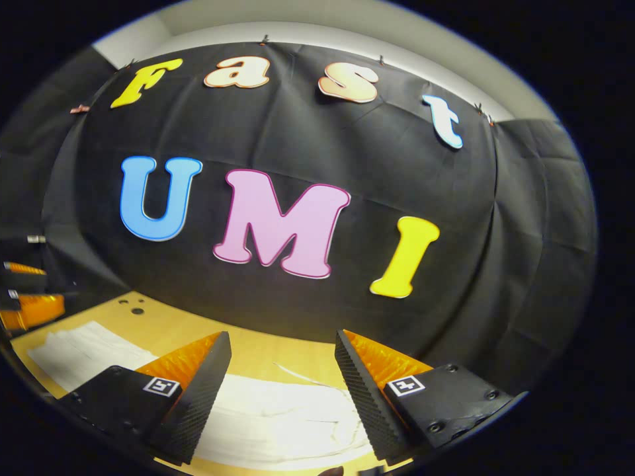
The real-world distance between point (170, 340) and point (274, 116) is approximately 827 millimeters.
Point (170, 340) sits 466 millimeters from the camera.
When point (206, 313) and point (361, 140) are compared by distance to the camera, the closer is point (361, 140).
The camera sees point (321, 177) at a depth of 556 millimeters.
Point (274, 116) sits 499 millimeters from the camera.
